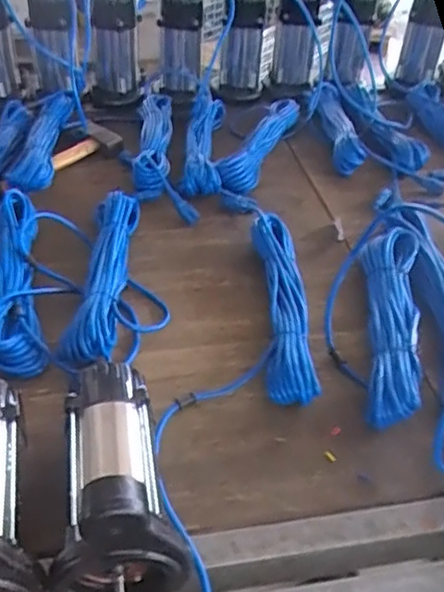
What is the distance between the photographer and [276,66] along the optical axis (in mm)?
1337

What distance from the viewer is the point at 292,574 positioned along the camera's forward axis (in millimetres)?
650

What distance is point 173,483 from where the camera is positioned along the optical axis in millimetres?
678

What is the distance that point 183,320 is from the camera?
0.86 metres

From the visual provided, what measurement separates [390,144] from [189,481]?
0.79m

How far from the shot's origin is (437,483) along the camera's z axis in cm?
69.6

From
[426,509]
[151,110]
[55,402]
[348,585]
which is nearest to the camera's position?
[348,585]

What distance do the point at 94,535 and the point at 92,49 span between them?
1.00 m

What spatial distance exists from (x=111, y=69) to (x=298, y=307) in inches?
28.70

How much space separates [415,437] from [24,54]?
3.449 feet

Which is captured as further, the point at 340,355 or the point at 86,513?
the point at 340,355

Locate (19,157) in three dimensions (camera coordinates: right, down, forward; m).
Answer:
(-0.355, -0.243, 1.086)

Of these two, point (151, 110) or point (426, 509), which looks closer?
point (426, 509)

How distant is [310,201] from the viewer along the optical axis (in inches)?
43.79

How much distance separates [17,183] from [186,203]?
292 mm

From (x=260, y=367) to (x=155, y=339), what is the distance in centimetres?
15.0

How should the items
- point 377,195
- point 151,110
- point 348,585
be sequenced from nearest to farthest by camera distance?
point 348,585 → point 377,195 → point 151,110

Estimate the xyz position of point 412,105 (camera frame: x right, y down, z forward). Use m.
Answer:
(0.404, -0.404, 1.318)

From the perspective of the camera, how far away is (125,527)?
1.639 ft

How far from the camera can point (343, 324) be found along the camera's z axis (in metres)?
0.86

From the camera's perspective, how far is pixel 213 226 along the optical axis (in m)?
1.04

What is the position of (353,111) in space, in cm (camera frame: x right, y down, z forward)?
(28.0, -39.2, 131.7)

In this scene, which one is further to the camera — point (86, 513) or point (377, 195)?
point (377, 195)
